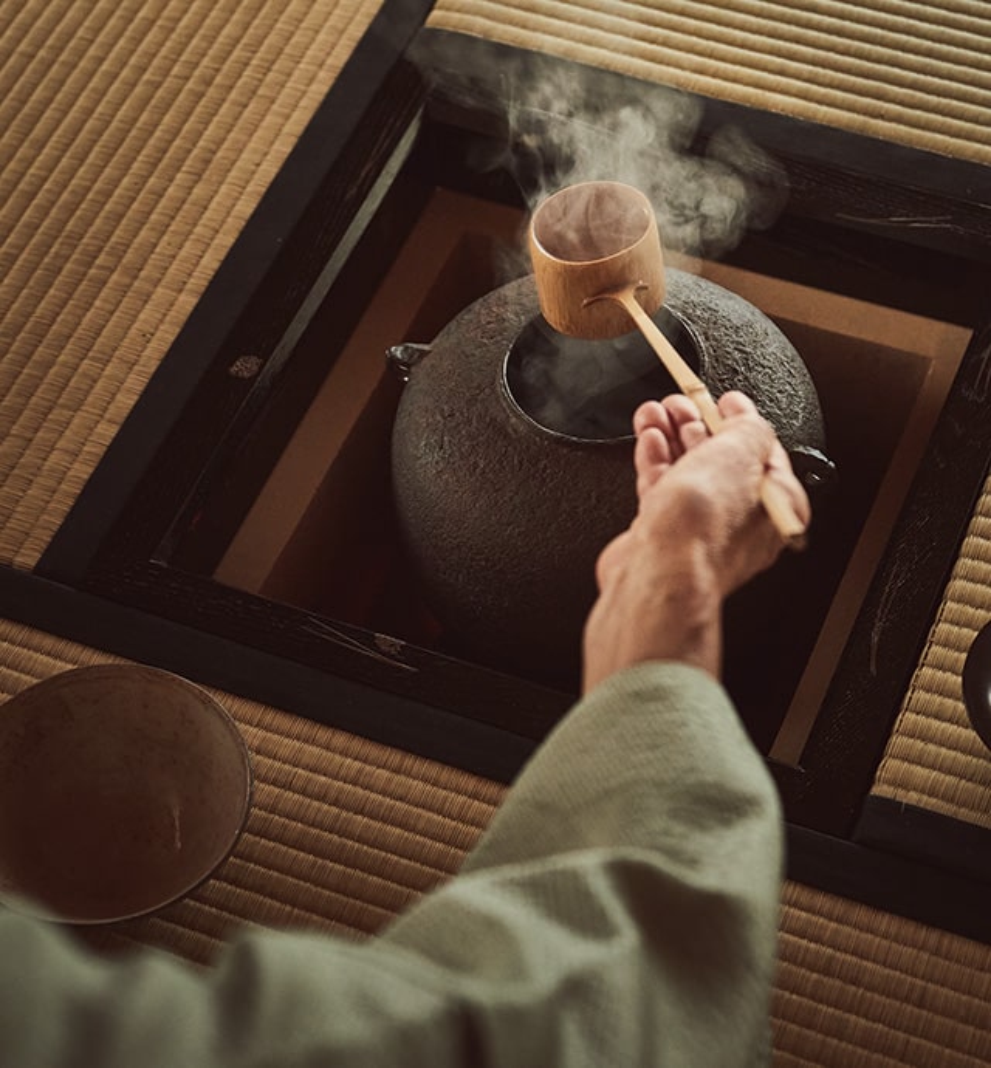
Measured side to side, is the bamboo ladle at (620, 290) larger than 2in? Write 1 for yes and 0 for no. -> 1
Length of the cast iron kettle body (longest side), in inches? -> Measured end to end, the cast iron kettle body is approximately 9.8in.
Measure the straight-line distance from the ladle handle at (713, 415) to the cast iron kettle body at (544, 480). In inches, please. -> The direct distance between the ladle handle at (713, 415) and the cast iron kettle body at (544, 480) works out to 5.8in.
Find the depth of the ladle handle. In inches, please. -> Seen from the camera, the ladle handle lies at a depth of 40.4in.
